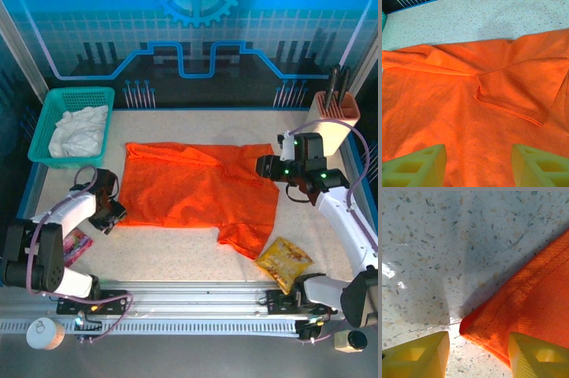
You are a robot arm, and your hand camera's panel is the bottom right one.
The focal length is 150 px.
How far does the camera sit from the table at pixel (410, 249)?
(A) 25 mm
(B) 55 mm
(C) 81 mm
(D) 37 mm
(C) 81 mm

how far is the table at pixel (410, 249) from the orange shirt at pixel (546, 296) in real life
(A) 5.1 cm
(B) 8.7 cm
(B) 8.7 cm

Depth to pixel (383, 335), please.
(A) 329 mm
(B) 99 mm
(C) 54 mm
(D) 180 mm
(B) 99 mm

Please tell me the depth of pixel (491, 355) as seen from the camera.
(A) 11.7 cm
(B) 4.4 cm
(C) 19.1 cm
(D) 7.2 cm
(A) 11.7 cm

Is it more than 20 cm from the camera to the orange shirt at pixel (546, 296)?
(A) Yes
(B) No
(B) No

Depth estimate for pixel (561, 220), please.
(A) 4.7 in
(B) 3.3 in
(B) 3.3 in

